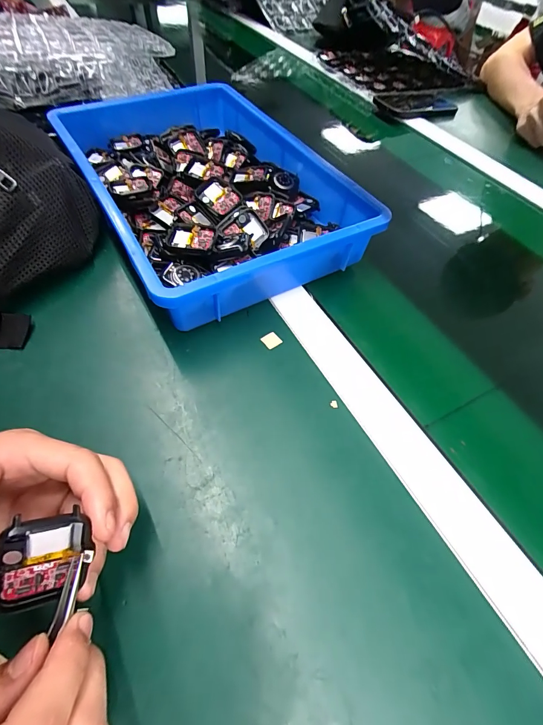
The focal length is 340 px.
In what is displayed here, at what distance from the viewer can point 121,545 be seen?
0.595 feet

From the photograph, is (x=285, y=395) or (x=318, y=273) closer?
(x=285, y=395)

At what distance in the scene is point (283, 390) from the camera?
0.982 ft

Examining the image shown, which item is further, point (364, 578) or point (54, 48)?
point (54, 48)

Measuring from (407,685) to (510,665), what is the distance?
0.206 ft

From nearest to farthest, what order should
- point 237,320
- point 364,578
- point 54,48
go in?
point 364,578
point 237,320
point 54,48

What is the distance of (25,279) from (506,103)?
90.4cm

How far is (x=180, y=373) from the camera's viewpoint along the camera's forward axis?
12.01 inches

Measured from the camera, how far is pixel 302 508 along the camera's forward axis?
0.803 feet

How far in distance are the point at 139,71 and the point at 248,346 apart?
524 millimetres

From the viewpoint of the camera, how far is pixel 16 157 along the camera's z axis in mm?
310

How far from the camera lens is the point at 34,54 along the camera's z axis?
15.96 inches

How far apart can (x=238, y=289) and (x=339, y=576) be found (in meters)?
0.23

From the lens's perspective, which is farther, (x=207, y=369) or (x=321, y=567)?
(x=207, y=369)

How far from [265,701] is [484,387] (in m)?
0.29

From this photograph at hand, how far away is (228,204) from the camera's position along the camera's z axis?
0.36m

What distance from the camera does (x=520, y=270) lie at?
2.712ft

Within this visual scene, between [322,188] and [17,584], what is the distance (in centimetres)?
45.2

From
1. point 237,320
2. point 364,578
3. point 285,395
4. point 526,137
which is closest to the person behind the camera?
point 364,578

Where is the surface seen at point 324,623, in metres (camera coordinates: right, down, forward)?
(0.032, 0.158, 0.208)

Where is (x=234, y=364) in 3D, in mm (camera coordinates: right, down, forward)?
(-33, 2, 314)

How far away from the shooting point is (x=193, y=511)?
240 millimetres

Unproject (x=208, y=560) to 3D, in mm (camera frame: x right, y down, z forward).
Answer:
(-41, 129, 224)
